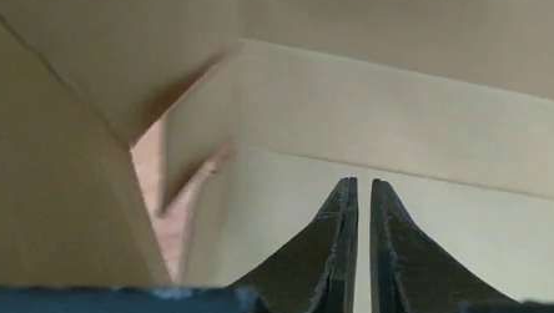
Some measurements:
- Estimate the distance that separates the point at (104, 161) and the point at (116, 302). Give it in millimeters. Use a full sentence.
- Measured point to point, the point at (104, 161) and the point at (116, 302) are 183 mm apart.
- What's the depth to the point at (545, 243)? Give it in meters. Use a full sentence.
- The depth of the point at (545, 243) is 0.275 m.
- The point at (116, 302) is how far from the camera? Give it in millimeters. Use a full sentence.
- Measured from the camera, the point at (116, 302) is 36 mm away.
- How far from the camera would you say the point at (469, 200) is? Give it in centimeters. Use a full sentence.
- The distance between the lens and the point at (469, 200) is 27.4 cm.
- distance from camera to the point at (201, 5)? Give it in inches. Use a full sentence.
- The point at (201, 5) is at a depth of 8.8 in.
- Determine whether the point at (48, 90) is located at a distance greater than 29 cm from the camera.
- No
